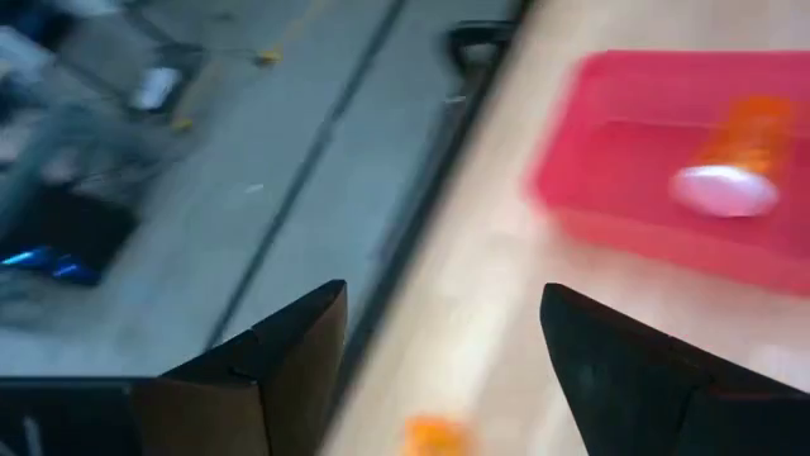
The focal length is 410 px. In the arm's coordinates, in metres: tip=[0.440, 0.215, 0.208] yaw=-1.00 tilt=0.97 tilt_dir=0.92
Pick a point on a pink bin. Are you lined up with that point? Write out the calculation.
Pink bin: at (608, 202)
Where the gripper would land if lowered straight down: (565, 406)
Offset right in the image ≈ 0.058 m
Offset up in the image ≈ 0.141 m
Image right, in the arm's axes = (cos(yaw), sin(yaw)) = (cos(-1.00), sin(-1.00)) = (0.540, -0.841)
Image up, in the arm's axes = (-sin(yaw), cos(yaw)) = (0.841, 0.540)
Move = offset right × image right + offset up × image up = 0.058 × (0.540, -0.841) + 0.141 × (0.841, 0.540) = (0.150, 0.027) m
Goal = tip + move = (0.440, 0.215) + (0.150, 0.027) = (0.590, 0.242) m
Distance to move = √(0.150² + 0.027²) = 0.152 m
Lined up (within 0.02 m)? 0.152 ≥ 0.02, so no
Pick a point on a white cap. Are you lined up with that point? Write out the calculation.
White cap: at (725, 191)
Where the gripper would land if lowered straight down: (565, 406)
Offset right in the image ≈ 0.124 m
Offset up in the image ≈ 0.113 m
Image right, in the arm's axes = (cos(yaw), sin(yaw)) = (cos(-1.00), sin(-1.00)) = (0.540, -0.841)
Image up, in the arm's axes = (-sin(yaw), cos(yaw)) = (0.841, 0.540)
Move = offset right × image right + offset up × image up = 0.124 × (0.540, -0.841) + 0.113 × (0.841, 0.540) = (0.162, -0.043) m
Goal = tip + move = (0.440, 0.215) + (0.162, -0.043) = (0.602, 0.172) m
Distance to move = √(0.162² + (-0.043)²) = 0.168 m
Lined up (within 0.02 m)? 0.168 ≥ 0.02, so no
